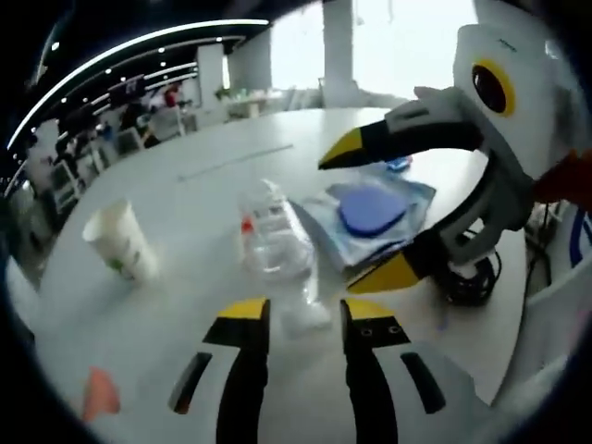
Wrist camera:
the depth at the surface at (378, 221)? approximately 22.2 centimetres
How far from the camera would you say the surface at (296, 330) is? approximately 13.5 centimetres
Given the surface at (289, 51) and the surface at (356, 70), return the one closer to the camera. the surface at (356, 70)
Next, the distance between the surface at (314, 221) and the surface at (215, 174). approximately 26.8 centimetres
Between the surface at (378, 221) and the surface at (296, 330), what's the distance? approximately 15.3 centimetres
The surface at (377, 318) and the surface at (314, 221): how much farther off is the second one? approximately 12.4 centimetres
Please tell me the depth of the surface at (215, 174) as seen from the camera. approximately 36.4 centimetres
